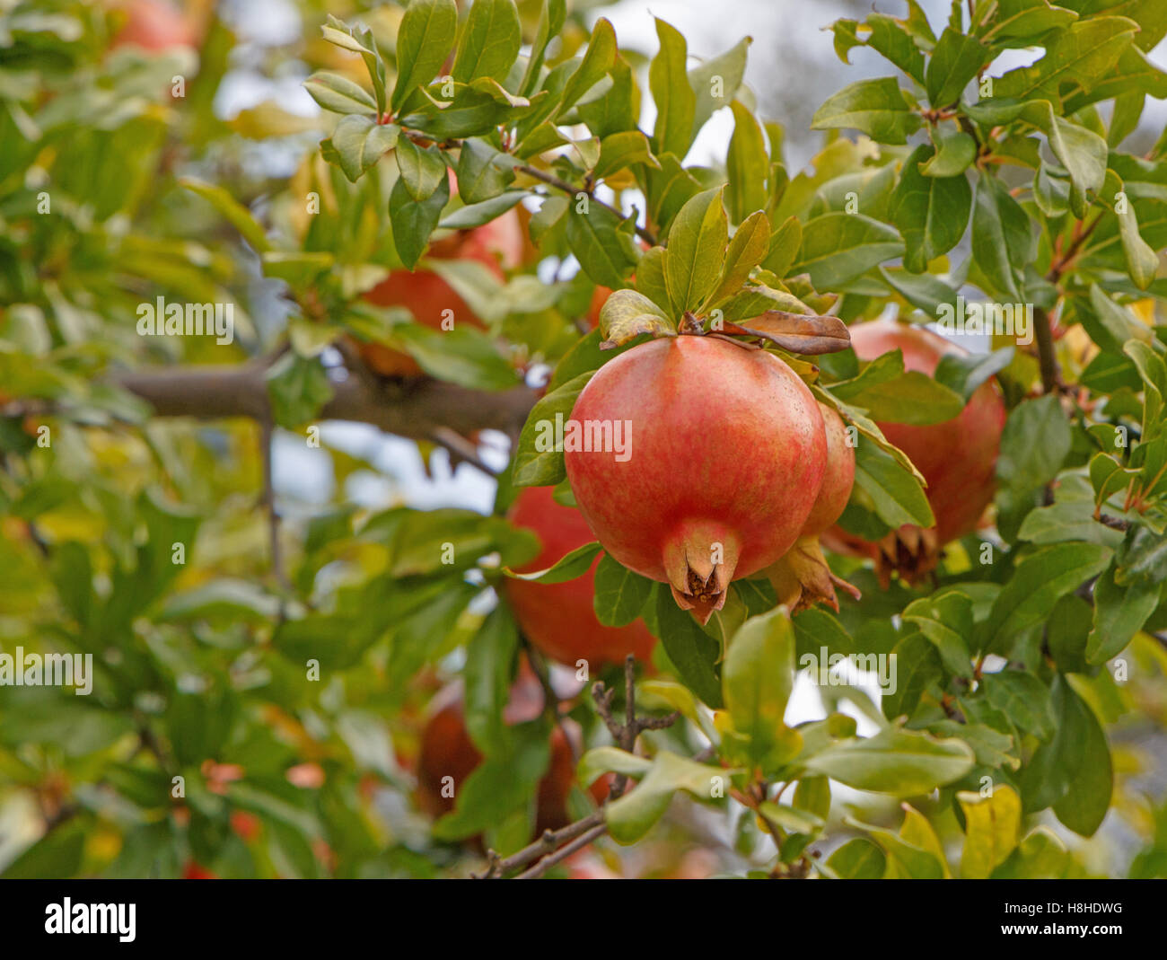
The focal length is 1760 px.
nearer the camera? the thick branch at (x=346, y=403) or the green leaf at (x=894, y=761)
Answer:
The green leaf is nearer.
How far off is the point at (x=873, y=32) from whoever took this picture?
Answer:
623 mm, roughly.
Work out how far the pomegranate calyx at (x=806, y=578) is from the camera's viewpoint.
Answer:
The depth is 589 mm.
